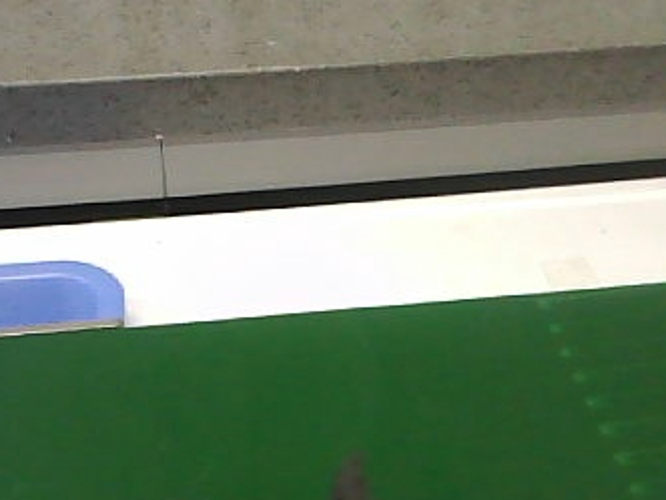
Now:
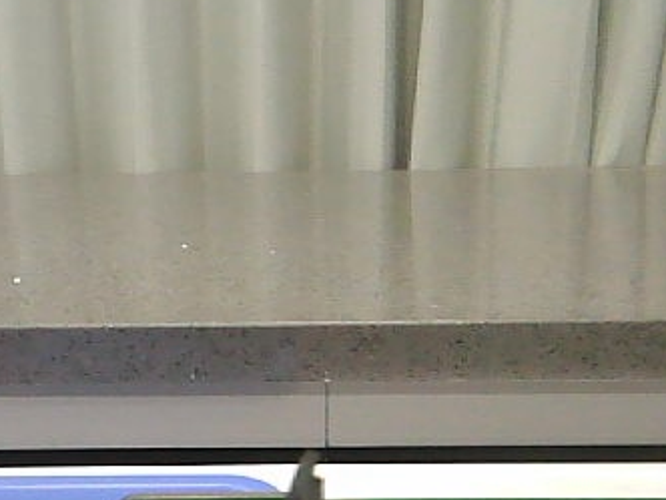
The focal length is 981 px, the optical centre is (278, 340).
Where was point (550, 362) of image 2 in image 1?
[392, 103]
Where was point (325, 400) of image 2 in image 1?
[160, 154]
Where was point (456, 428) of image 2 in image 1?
[297, 173]
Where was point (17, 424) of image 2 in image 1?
out of view
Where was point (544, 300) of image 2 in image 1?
[388, 27]
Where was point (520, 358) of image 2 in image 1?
[361, 101]
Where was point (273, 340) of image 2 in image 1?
[94, 96]
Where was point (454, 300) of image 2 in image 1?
[292, 30]
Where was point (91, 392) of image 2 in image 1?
out of view
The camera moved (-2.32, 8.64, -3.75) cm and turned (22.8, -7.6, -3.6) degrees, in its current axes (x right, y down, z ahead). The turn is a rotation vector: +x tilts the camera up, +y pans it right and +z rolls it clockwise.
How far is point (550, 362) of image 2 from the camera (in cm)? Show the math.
In image 1: (392, 103)
Lens distortion: small
With the camera's turn undone = (392, 103) rotated by (-22.8, 7.6, 3.6) degrees = (528, 511)
Parallax in y = 511 - 362 = 149 px
Pixels from centre = 511 - 340 = 171 px
Depth = (focal length · move down - pixels from centre · move ahead) / parallax = (981 · 8.64 - 171 · (-3.75)) / 149 = (8475.84 - (-641.25)) / 149 = 9117.09 / 149 = 61.2 cm
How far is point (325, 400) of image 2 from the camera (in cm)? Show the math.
In image 1: (160, 154)
Lens distortion: small
With the camera's turn undone = (160, 154) rotated by (-22.8, 7.6, 3.6) degrees = (292, 547)
Parallax in y = 547 - 400 = 147 px
Pixels from centre = 547 - 340 = 207 px
Depth = (focal length · move down - pixels from centre · move ahead) / parallax = (981 · 8.64 - 207 · (-3.75)) / 147 = (8475.84 - (-776.25)) / 147 = 9252.09 / 147 = 62.9 cm
